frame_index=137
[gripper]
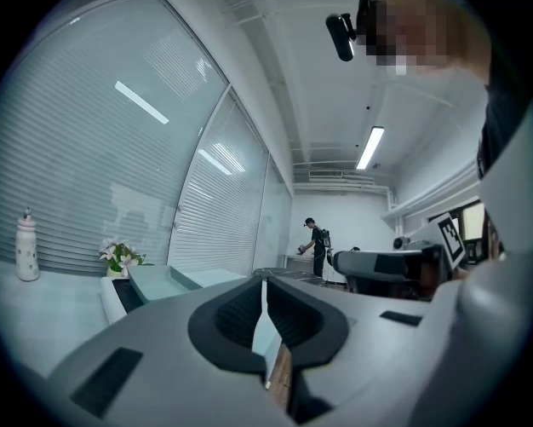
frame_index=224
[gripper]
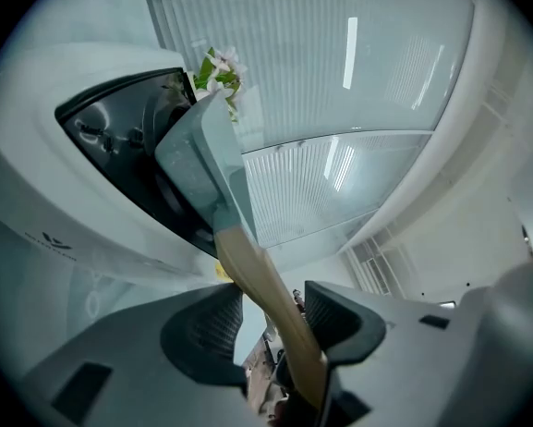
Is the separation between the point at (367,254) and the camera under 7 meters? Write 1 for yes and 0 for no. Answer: 1
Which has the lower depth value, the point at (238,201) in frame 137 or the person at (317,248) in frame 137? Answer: the point at (238,201) in frame 137
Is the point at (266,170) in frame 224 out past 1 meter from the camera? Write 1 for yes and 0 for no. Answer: 0
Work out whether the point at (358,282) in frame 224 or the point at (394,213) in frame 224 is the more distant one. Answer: the point at (358,282) in frame 224
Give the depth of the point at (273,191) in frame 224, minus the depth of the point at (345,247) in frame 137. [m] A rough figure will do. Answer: -2.3 meters
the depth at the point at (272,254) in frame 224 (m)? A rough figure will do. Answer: ~1.7 meters
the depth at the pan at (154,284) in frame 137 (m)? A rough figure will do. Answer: ~0.3 meters
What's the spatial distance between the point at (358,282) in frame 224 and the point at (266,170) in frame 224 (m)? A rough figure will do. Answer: ~3.8 meters
